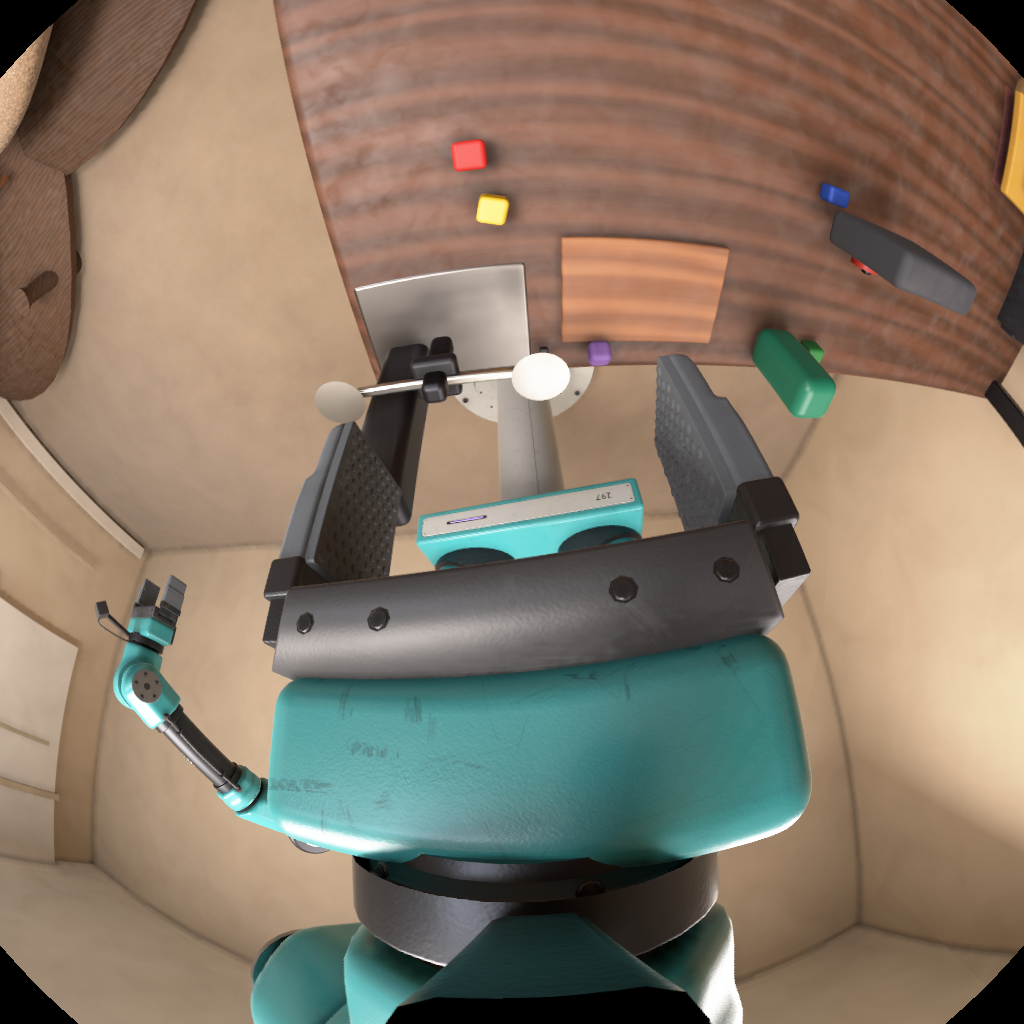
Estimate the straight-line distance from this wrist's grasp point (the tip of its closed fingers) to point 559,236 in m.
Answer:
0.400

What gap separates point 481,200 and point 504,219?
33mm

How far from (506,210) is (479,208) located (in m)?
0.029

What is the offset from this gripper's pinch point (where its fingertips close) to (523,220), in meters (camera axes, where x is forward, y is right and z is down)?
(0.249, 0.013, -0.305)

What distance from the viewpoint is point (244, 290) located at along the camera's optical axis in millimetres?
1041

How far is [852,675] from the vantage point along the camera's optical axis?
1.346 meters

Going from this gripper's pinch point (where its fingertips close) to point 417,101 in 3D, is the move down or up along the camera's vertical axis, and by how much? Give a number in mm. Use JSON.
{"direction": "up", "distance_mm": 392}

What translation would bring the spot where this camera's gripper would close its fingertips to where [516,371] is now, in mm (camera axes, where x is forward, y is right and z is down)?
(262, 5, -115)

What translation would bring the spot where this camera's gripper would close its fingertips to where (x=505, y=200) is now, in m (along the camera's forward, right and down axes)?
(0.206, -0.007, -0.298)

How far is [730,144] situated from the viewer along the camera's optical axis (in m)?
0.275

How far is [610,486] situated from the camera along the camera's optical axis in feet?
2.643

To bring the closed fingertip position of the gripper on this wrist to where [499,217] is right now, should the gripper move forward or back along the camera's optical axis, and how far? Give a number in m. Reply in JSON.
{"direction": "forward", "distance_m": 0.220}

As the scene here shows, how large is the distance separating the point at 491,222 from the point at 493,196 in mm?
31

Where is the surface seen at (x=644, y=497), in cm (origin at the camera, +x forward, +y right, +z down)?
(209.3, 71.2, -7.8)

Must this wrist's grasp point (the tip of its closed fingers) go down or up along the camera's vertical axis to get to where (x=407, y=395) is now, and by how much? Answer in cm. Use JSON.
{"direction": "up", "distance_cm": 10.5}

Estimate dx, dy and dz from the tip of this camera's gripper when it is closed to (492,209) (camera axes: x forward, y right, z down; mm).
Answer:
(212, -20, -290)

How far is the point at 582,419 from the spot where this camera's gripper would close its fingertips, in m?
1.586

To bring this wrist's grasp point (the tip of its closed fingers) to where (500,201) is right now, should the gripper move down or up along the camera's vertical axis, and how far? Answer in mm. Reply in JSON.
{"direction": "up", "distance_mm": 296}

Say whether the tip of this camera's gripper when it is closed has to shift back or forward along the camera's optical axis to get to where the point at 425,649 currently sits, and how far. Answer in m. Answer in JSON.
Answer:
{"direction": "back", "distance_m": 0.065}

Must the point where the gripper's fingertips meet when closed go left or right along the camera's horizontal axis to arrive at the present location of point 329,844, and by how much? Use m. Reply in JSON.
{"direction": "left", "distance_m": 0.031}
